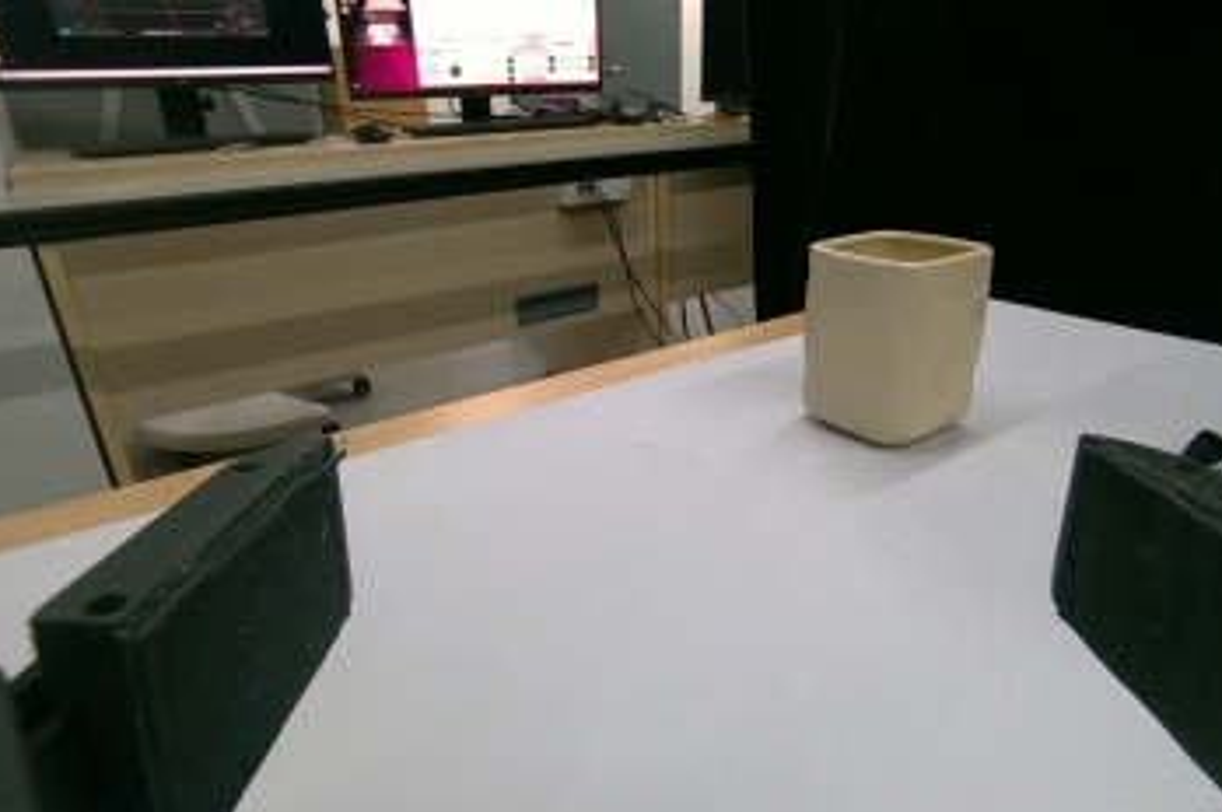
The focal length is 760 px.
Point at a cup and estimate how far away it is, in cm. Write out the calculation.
Pixel: (898, 285)
Opposite edges: (805, 329), (979, 348)
Span in pixels = sqrt((979 - 805)^2 + (348 - 329)^2) = 175 px
True span ≈ 9.7 cm
Distance = focal length * true span / span in pixels = 760 * 9.7 / 175 = 42.1 cm
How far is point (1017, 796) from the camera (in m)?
0.22
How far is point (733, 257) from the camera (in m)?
1.92
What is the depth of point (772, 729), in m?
0.25
